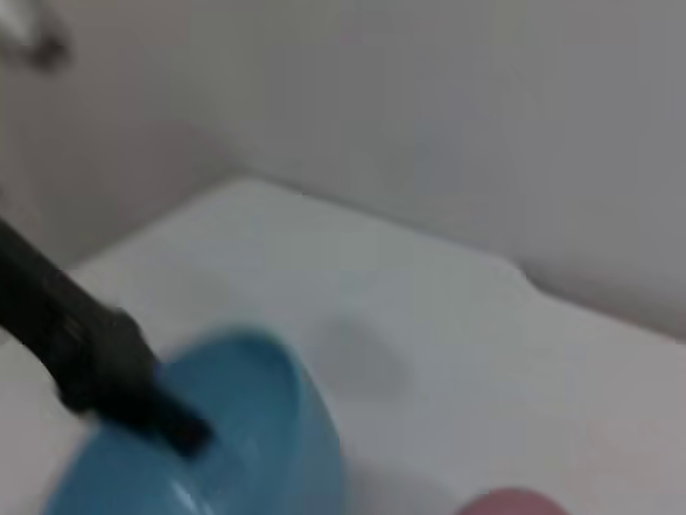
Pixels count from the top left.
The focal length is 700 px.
The estimated depth of the spot at pixel (596,214) from the camera is 465 mm.
When the spot at pixel (537,442) and the spot at pixel (382,68) are compared by camera distance, the farther is the spot at pixel (382,68).
The estimated depth of the spot at pixel (292,264) from the camera is 593 mm.
Along the optical axis, the spot at pixel (191,264) is offset behind the spot at pixel (554,263) by 112 mm.
The distance between the lens and the spot at pixel (442,178) is 552 mm.
The real-world distance between the spot at pixel (596,214) and the spot at pixel (382,68) is approximately 190 mm.
